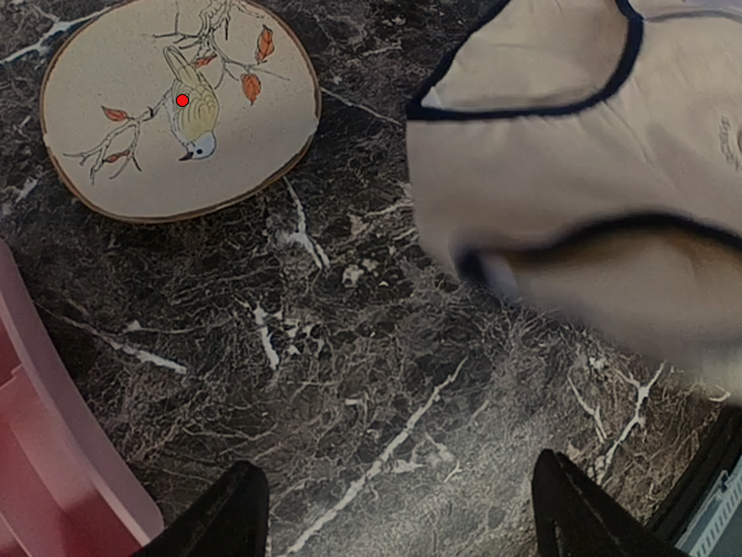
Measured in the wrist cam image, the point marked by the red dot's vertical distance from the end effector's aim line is 0.066 meters up.
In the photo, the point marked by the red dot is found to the left of the gripper.
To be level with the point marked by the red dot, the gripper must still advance 0.231 meters.
